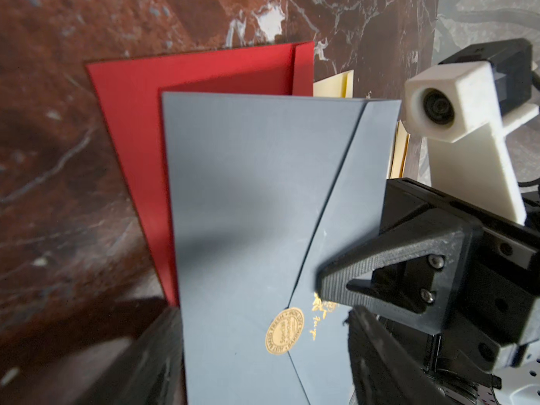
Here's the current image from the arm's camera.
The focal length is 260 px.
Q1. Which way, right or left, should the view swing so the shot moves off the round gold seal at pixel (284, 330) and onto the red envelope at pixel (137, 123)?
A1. left

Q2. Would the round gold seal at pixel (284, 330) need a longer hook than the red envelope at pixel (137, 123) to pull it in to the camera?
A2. yes

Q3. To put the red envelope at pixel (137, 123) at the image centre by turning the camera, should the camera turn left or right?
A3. left

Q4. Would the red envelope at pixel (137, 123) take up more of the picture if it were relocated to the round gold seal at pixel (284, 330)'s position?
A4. no

